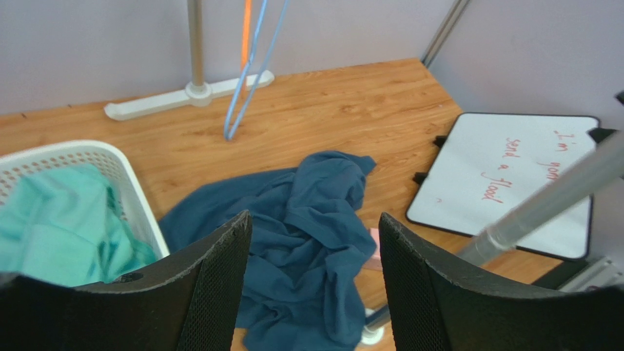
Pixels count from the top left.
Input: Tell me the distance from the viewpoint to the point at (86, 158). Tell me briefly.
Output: The z-distance from the camera to the point at (86, 158) is 51.1 cm.
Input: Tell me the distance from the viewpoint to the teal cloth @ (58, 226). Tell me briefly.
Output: The z-distance from the camera to the teal cloth @ (58, 226) is 39.0 cm.
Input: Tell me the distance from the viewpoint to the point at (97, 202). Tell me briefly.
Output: The z-distance from the camera to the point at (97, 202) is 45.5 cm.
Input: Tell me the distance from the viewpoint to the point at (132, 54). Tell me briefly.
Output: The z-distance from the camera to the point at (132, 54) is 60.8 cm.
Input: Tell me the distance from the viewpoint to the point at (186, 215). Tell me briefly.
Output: The z-distance from the camera to the point at (186, 215) is 55.5 cm.
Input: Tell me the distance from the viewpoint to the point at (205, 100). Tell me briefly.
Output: The z-distance from the camera to the point at (205, 100) is 70.7 cm.
